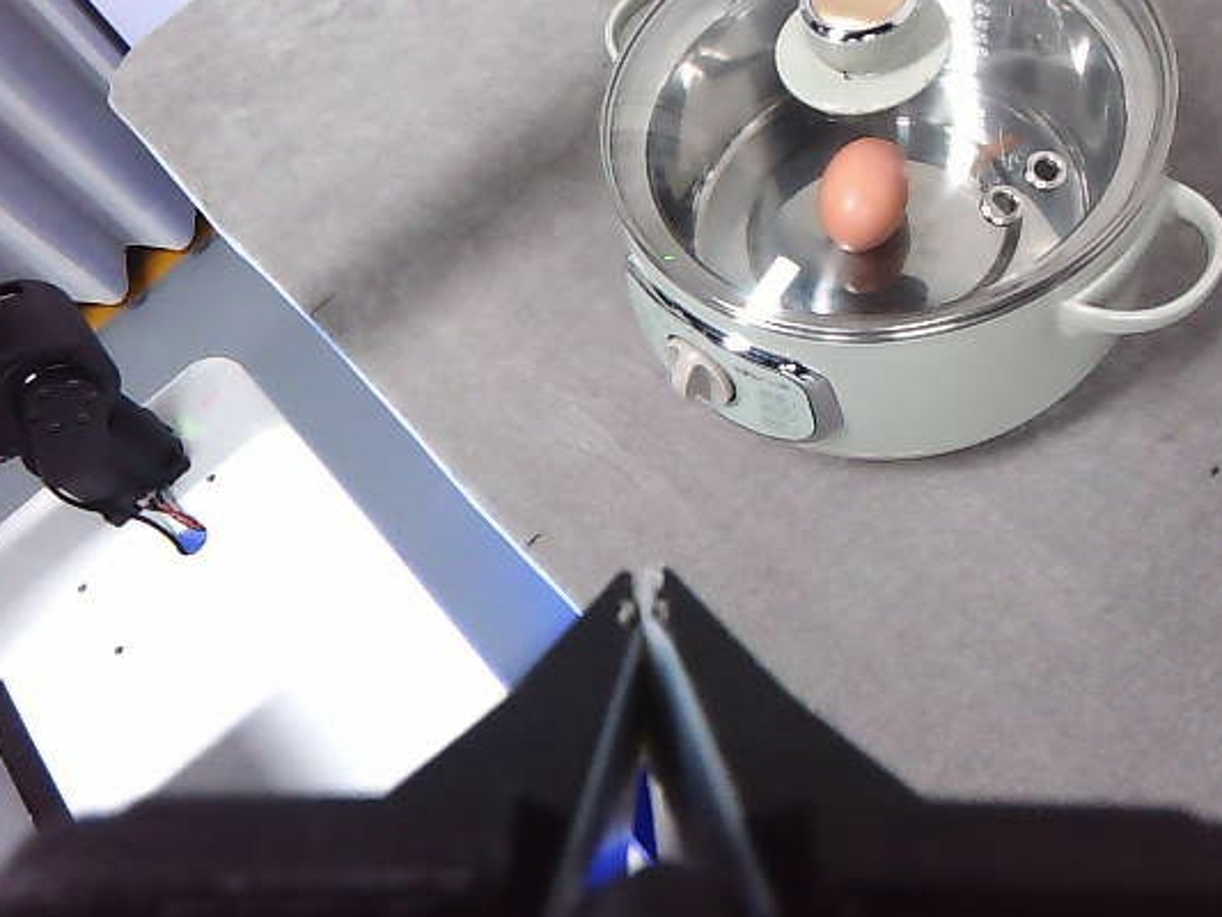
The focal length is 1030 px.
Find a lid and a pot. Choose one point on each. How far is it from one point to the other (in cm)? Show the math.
Lid: pixel (879, 67), depth ≈ 40.5 cm
Pot: pixel (918, 322), depth ≈ 39.2 cm
Offset in the image plane ≈ 10.1 cm
Depth offset = 40.5 − 39.2 = 1.3 cm
Total distance = √(offset in the image plane² + depth offset²) = √(10.1² + 1.3²) = 10.2 cm
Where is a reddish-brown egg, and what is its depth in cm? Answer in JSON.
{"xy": [865, 193], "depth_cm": 47.7}
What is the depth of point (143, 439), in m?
0.56
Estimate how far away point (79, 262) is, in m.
1.57
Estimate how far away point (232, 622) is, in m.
0.55
